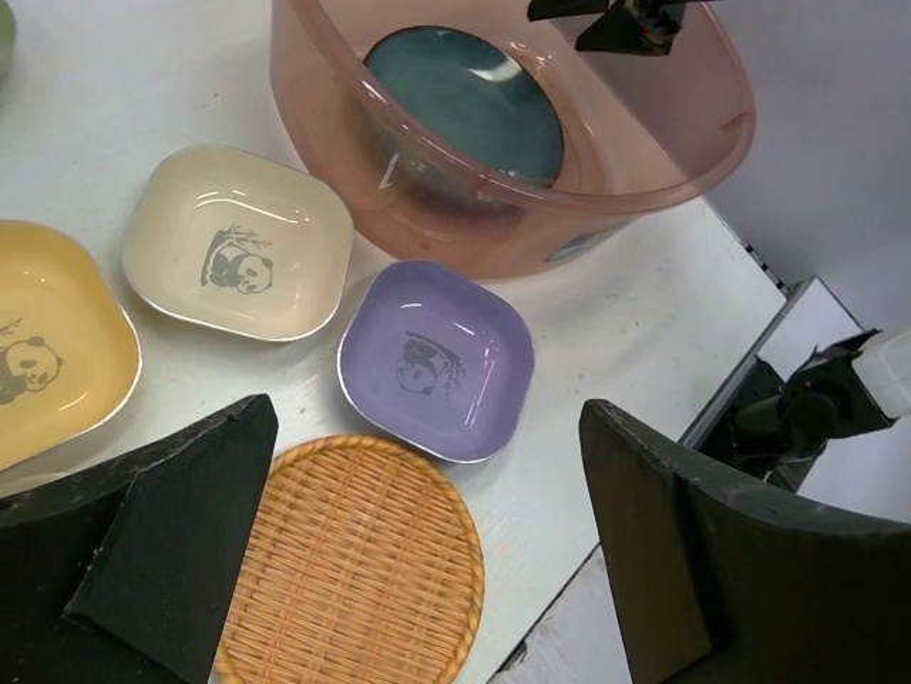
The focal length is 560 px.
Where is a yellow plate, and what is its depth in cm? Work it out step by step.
Position in the image: (71, 359)
Edge pixels: (70, 238), (70, 438)
Apparent size = 438 - 238 = 200 px
Real size ≈ 12.3 cm
Distance from the camera = focal length × real size / apparent size = 560 × 12.3 / 200 = 34.4 cm
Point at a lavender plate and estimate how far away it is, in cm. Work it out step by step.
Position in the image: (434, 352)
Edge pixels: (354, 318), (521, 404)
Apparent size = √((521 - 354)² + (404 - 318)²) = 188 px
Real size ≈ 14.3 cm
Distance from the camera = focal length × real size / apparent size = 560 × 14.3 / 188 = 42.6 cm
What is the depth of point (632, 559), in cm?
10.7
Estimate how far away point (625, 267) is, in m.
0.578
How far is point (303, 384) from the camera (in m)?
0.402
